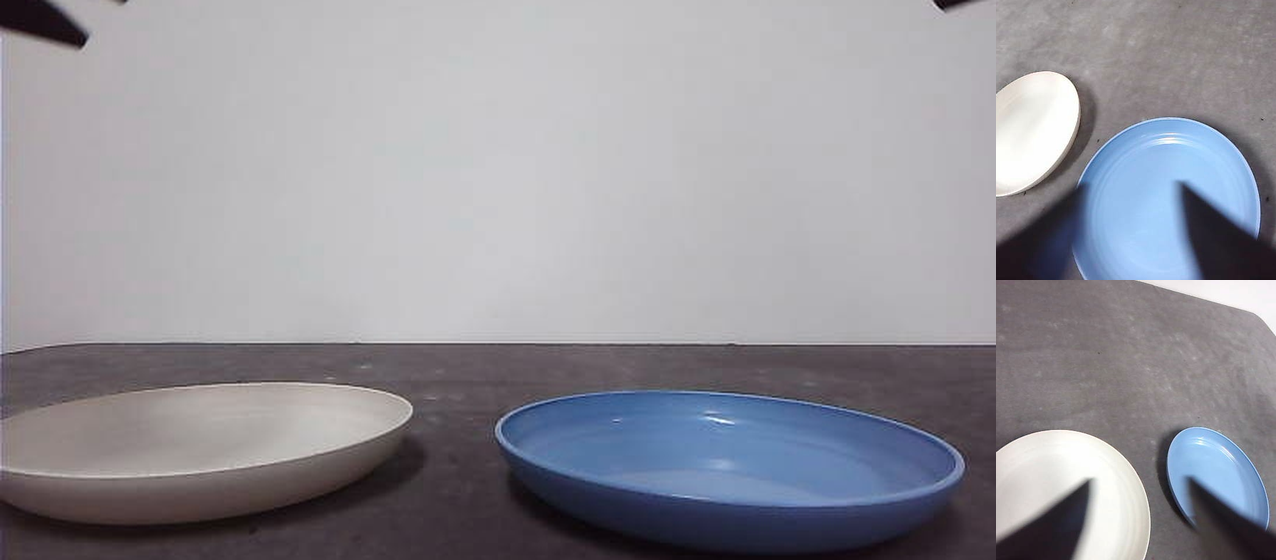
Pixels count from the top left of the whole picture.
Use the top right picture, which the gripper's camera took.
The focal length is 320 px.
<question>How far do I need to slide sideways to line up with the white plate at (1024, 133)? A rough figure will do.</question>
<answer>Should be 6 in left.</answer>
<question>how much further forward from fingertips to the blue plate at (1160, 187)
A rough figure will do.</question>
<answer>I'd say 8 in.</answer>
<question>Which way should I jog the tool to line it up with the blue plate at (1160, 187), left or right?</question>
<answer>Going by the photo, right.</answer>
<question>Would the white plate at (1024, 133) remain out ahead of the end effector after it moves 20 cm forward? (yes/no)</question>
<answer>Yes.</answer>
